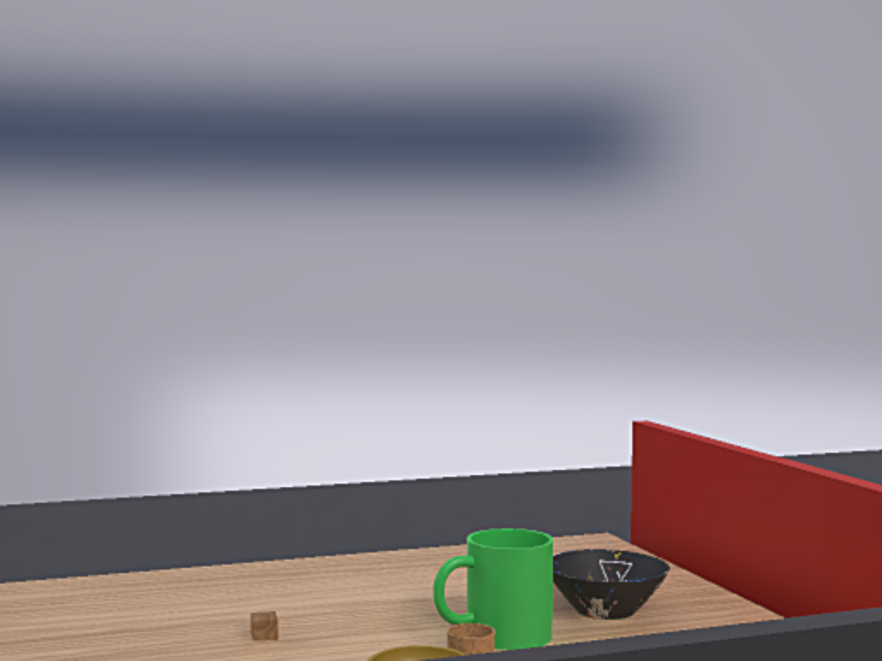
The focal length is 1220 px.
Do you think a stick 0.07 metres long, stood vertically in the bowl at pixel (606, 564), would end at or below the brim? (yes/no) No.
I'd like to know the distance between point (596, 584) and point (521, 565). 0.10 metres.
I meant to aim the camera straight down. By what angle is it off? 86 deg.
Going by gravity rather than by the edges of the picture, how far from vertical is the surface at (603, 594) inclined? 34 deg.
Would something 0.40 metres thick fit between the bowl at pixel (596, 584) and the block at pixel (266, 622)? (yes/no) No.
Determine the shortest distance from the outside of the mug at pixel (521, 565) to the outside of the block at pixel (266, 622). 0.14 metres.
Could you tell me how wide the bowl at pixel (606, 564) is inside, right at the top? 0.12 metres.
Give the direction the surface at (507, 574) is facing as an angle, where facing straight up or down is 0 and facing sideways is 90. 90 deg.
